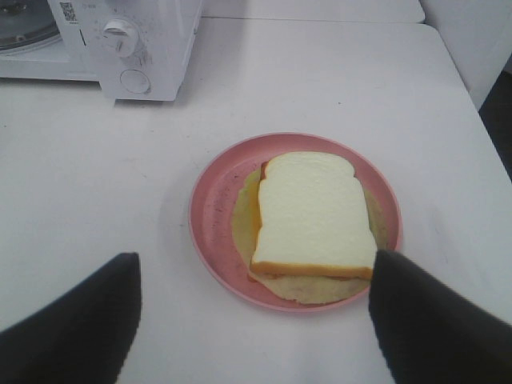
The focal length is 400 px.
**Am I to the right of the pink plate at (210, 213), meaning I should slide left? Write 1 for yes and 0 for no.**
1

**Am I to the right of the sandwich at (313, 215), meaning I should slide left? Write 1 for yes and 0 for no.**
0

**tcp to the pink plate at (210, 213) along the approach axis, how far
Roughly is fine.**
28 centimeters.

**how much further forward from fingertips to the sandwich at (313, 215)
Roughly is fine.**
22 centimeters.

